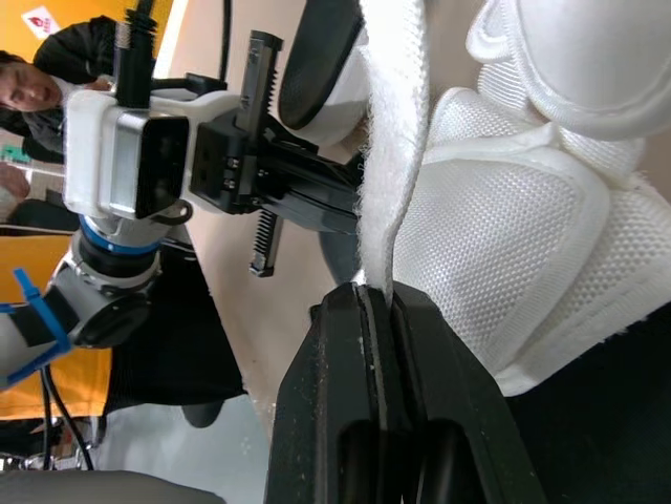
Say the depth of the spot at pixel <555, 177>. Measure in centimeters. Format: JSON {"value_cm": 11.5}
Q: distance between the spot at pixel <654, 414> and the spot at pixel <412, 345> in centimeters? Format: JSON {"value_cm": 9.7}
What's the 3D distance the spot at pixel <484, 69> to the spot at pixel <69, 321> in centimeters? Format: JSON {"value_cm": 34.2}
